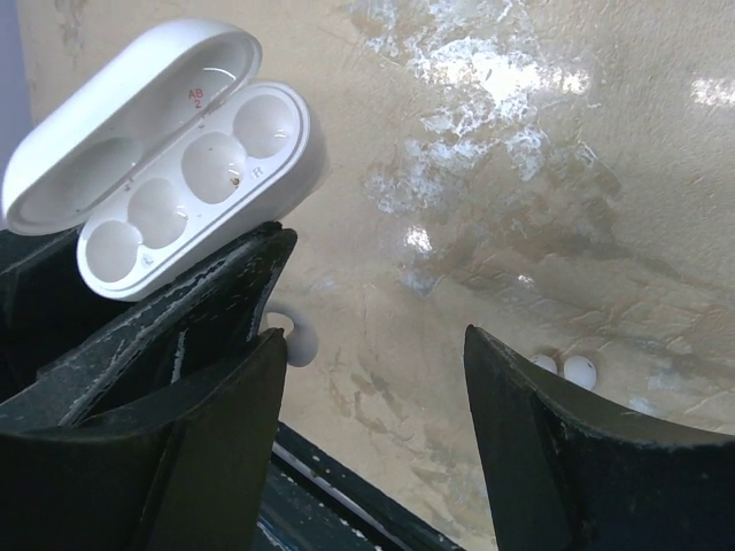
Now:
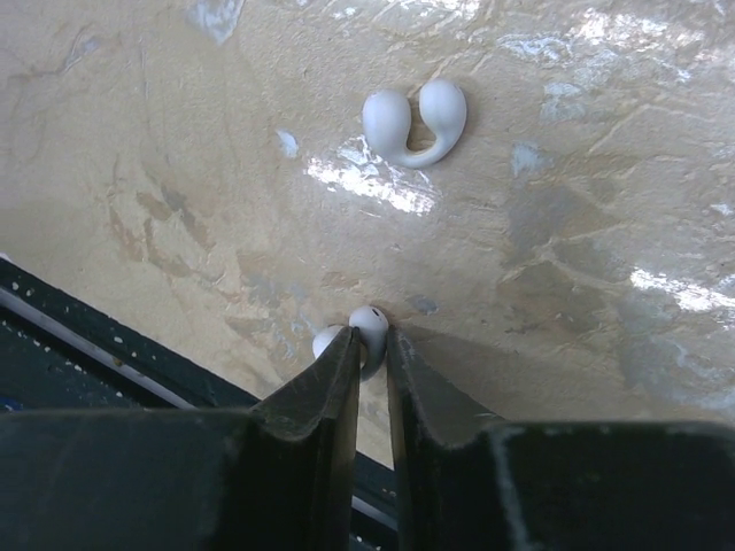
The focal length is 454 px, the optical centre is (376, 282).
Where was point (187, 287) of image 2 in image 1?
[383, 441]
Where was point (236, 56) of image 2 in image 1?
[432, 308]
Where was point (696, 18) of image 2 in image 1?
out of view
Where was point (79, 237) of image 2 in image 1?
[303, 392]
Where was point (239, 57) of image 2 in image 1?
[434, 309]
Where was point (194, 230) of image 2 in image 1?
[393, 405]
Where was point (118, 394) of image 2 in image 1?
[320, 504]
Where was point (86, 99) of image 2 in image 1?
[321, 311]
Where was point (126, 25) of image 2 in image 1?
[356, 276]
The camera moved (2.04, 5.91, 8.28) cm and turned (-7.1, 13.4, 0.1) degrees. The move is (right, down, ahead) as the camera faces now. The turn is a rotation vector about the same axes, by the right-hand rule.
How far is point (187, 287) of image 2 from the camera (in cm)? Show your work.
Same point in image 1: (383, 441)
Lens distortion: small
With the camera's turn undone = (383, 441) rotated by (7.1, -13.4, -0.1) degrees = (277, 383)
Parallax in y = 383 - 287 = 96 px
Pixels from centre = 383 - 282 = 101 px
Depth = (focal length * move down - pixels from centre * move ahead) / parallax = (454 * 5.91 - 101 * 8.28) / 96 = (2683.14 - 836.28) / 96 = 1846.86 / 96 = 19.2 cm
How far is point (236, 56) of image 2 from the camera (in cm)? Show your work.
Same point in image 1: (432, 308)
Lens distortion: small
With the camera's turn undone = (432, 308) rotated by (7.1, -13.4, -0.1) degrees = (325, 251)
Parallax in y = 251 - 56 = 195 px
Pixels from centre = 251 - 282 = -31 px
Depth = (focal length * move down - pixels from centre * move ahead) / parallax = (454 * 5.91 - (-31) * 8.28) / 195 = (2683.14 - (-256.68)) / 195 = 2939.82 / 195 = 15.1 cm
